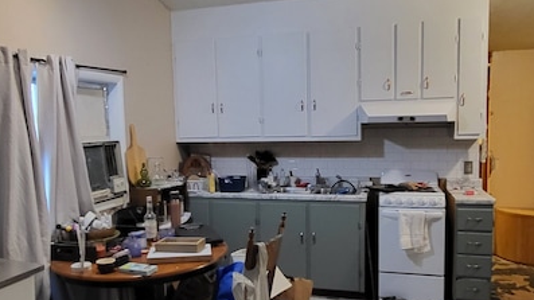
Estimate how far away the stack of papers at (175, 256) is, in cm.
263.7
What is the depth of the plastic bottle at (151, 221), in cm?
305.1
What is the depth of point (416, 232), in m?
3.713
